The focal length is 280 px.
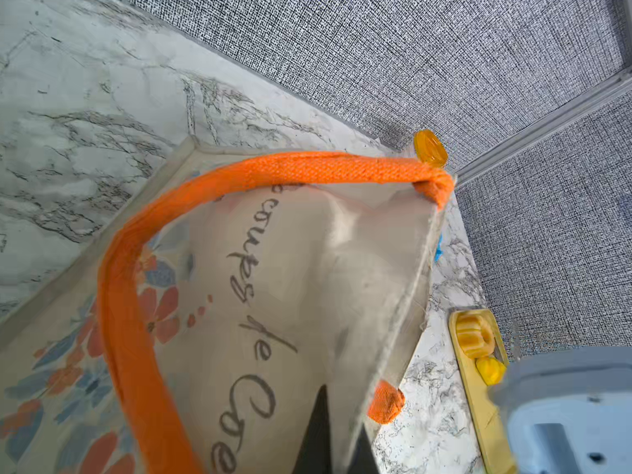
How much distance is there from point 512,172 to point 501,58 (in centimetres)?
32.7

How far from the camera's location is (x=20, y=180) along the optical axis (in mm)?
271

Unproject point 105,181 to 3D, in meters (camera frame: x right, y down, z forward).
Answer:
(-0.224, -0.055, 0.310)

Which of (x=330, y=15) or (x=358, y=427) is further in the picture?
(x=330, y=15)

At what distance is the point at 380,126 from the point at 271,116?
1.029 feet

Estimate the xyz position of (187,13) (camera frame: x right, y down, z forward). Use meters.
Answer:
(-0.194, -0.319, 0.440)

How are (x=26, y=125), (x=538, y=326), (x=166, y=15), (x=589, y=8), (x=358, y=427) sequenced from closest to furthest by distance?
(x=358, y=427), (x=26, y=125), (x=166, y=15), (x=589, y=8), (x=538, y=326)

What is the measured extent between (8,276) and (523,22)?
79.6cm

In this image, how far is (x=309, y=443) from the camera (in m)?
0.07

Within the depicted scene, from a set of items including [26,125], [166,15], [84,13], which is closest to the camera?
[26,125]

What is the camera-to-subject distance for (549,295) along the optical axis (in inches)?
26.11

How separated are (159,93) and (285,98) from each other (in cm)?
21.8

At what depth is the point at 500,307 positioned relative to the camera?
2.444ft

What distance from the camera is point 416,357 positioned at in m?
0.49

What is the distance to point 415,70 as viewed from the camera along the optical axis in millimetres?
568

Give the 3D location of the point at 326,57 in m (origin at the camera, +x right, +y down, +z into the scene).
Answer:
(0.021, -0.314, 0.524)

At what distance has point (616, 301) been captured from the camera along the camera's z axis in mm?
567

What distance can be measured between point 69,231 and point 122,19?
0.958ft

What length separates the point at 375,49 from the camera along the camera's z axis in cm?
52.0

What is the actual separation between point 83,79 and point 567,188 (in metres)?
0.96

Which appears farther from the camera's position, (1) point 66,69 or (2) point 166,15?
(2) point 166,15

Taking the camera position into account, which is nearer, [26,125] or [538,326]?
[26,125]

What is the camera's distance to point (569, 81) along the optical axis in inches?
24.41
